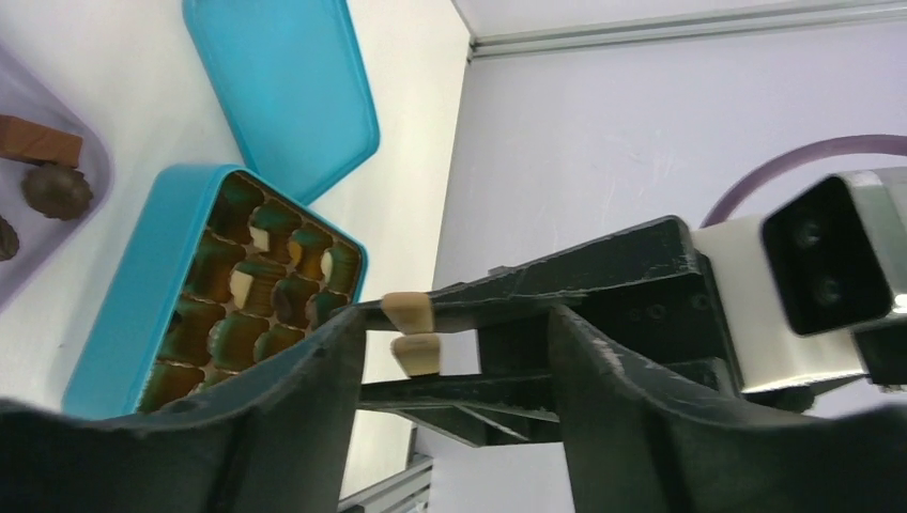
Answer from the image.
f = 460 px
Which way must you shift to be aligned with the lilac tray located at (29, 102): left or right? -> Left
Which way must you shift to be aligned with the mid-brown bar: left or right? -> Left
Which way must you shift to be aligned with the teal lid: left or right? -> Left
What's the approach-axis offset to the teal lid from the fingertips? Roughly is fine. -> 31 centimetres
